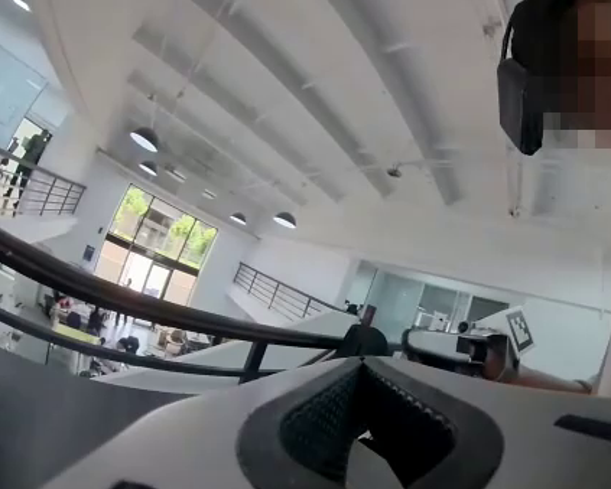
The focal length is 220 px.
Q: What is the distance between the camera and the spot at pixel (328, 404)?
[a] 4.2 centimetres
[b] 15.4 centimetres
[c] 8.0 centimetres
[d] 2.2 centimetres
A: c
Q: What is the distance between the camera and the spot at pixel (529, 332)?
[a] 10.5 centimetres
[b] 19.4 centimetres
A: b
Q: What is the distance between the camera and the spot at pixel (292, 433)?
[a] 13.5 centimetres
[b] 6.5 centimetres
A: b
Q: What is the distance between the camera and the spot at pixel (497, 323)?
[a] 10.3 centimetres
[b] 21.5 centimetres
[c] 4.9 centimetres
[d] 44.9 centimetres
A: b
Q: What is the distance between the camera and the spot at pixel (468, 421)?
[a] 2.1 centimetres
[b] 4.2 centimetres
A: b
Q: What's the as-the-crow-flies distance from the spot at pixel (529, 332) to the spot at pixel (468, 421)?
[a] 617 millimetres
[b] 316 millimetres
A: b
